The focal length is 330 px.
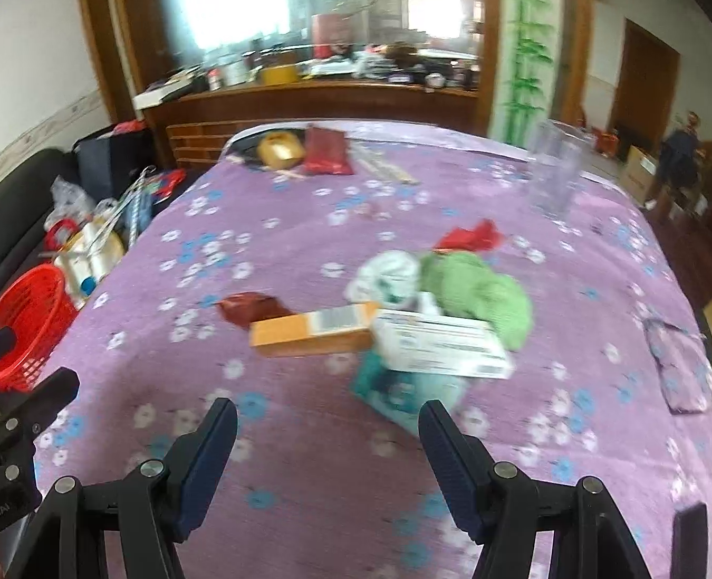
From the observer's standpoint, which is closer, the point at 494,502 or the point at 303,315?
the point at 494,502

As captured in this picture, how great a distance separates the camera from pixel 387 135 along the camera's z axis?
63.6cm

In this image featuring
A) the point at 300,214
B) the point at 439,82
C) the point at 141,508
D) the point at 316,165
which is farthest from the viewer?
the point at 439,82

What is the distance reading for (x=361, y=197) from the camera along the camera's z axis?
46.5 cm

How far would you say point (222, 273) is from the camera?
351mm

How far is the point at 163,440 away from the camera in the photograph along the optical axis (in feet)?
0.713

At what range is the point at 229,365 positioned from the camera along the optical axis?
0.272 meters

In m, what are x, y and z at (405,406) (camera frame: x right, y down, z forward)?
(0.038, 0.085, 0.224)

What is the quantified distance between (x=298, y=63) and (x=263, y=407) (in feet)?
3.128

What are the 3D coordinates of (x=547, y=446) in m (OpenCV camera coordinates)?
(0.167, 0.128, 0.217)

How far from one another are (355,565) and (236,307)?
0.225 metres

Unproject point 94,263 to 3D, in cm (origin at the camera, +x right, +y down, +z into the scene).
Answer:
(-74.9, -9.5, 71.2)

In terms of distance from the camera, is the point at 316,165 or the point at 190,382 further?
the point at 316,165

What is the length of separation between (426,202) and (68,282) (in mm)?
988

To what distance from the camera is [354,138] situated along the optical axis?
62.7 centimetres

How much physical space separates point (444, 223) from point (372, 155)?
230mm

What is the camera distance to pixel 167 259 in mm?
374

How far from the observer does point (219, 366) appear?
271 mm

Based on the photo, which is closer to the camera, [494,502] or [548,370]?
[494,502]

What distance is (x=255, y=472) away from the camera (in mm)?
207

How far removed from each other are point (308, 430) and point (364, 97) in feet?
2.688

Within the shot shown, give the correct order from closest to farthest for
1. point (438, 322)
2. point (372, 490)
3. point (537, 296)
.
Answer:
point (372, 490)
point (438, 322)
point (537, 296)

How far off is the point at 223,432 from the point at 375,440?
0.162 m
